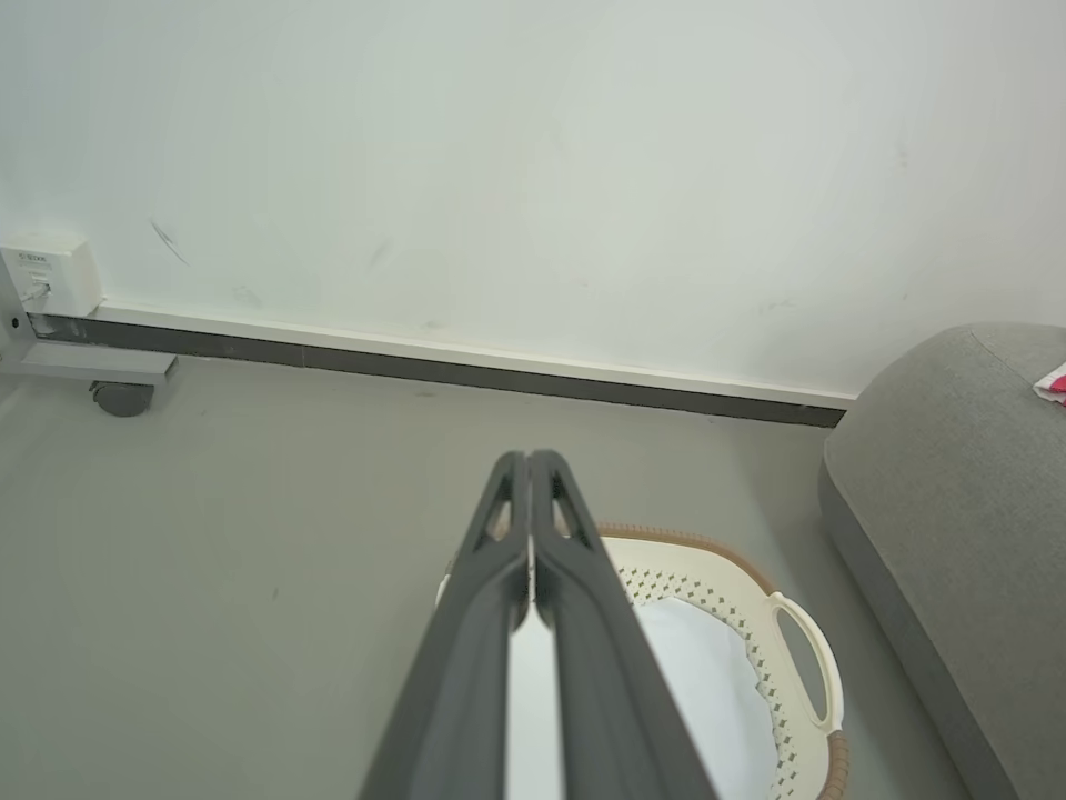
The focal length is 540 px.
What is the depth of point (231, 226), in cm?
66.8
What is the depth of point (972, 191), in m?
0.677
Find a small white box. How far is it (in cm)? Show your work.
Pixel: (50, 262)
Edges: (51, 235), (51, 313)
Size in pixels = 313 - 235 = 78 px
True size: about 9.9 cm
Distance = focal length * true size / size in pixels = 540 * 9.9 / 78 = 68.5 cm
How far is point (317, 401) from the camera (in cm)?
75.7
